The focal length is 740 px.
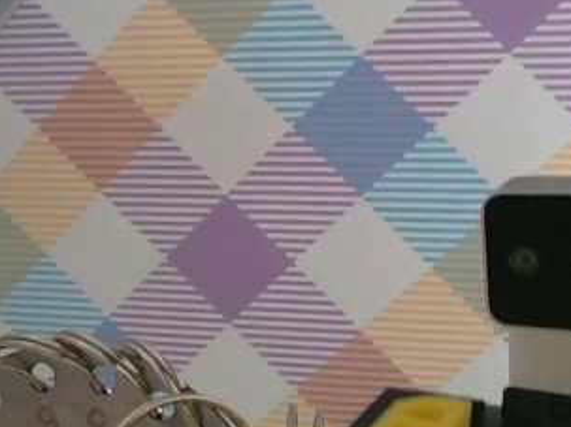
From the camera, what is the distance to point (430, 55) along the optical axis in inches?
24.72

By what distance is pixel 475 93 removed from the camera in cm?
62.6

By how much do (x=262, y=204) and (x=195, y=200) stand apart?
0.07 m

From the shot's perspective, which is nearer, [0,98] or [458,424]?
[458,424]

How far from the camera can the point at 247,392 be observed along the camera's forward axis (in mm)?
720

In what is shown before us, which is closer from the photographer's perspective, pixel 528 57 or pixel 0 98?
pixel 528 57

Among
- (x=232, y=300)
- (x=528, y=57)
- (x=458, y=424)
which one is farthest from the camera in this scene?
(x=232, y=300)

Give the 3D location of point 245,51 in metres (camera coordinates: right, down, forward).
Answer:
(-0.035, -0.145, 0.658)

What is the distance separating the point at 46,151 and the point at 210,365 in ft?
0.86

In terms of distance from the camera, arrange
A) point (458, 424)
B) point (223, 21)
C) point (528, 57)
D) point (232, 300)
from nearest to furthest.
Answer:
point (458, 424) < point (528, 57) < point (223, 21) < point (232, 300)

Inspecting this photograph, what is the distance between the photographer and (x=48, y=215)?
28.60 inches

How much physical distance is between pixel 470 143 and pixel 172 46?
280 mm

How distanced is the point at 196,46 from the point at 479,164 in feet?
0.89

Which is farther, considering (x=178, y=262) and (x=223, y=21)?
(x=178, y=262)

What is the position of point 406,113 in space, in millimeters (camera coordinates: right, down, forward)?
(105, -87, 641)

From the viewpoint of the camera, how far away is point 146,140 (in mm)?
692

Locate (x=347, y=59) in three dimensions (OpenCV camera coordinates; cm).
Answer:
(5.4, -13.5, 64.2)

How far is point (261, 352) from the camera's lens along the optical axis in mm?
710

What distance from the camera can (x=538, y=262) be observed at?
0.21 meters

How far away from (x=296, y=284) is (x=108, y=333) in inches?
7.84

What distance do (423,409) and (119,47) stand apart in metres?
0.56

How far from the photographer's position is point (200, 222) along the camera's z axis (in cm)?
69.7

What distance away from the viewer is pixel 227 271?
0.70 meters
